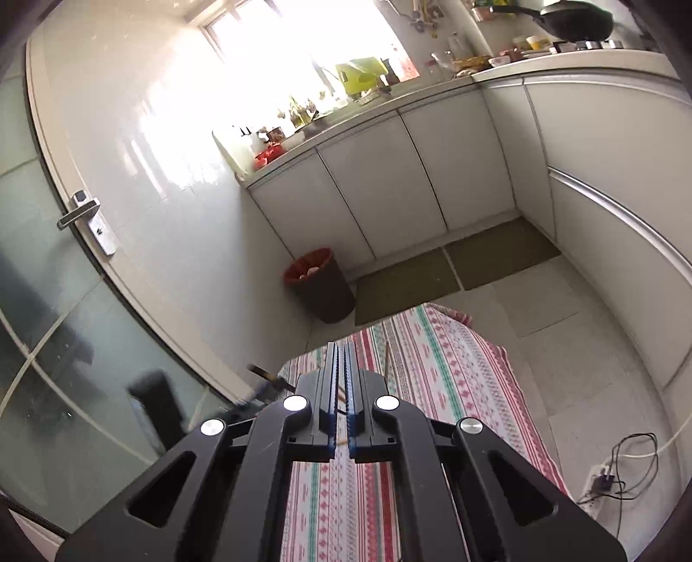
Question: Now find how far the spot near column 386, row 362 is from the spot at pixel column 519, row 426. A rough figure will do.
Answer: Roughly 14 in

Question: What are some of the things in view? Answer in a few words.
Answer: Striped cloth, trash bin, cabinets, wok, floor mats, power cord

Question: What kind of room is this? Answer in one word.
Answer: Kitchen

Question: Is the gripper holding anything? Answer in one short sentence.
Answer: The gripper doesn't appear to be holding anything.

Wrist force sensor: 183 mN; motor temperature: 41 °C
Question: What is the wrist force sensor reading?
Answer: 183 mN

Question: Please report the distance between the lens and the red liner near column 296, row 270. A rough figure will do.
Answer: Roughly 52 in

